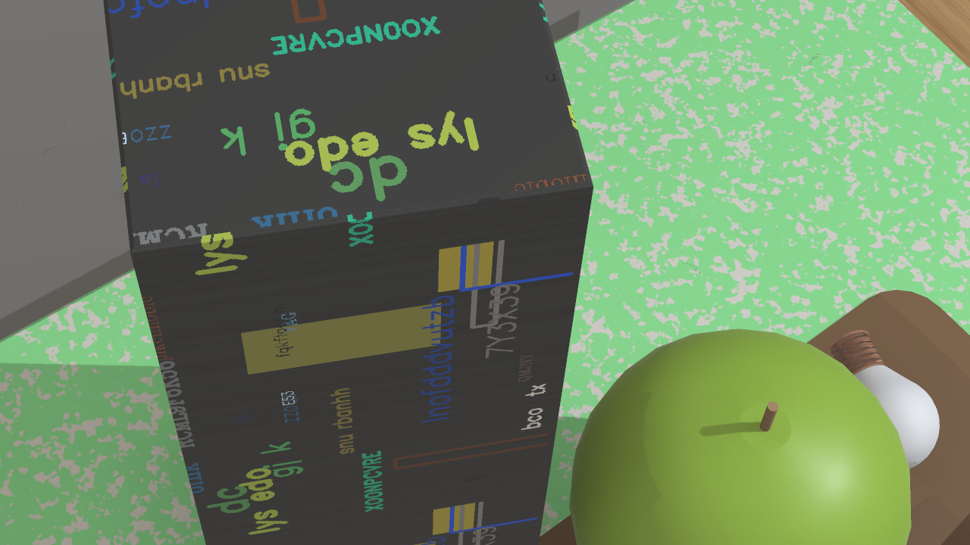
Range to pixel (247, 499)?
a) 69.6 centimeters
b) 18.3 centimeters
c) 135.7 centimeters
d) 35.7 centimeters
d
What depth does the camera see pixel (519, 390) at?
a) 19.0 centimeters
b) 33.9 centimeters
b
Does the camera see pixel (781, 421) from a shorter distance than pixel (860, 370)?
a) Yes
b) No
a
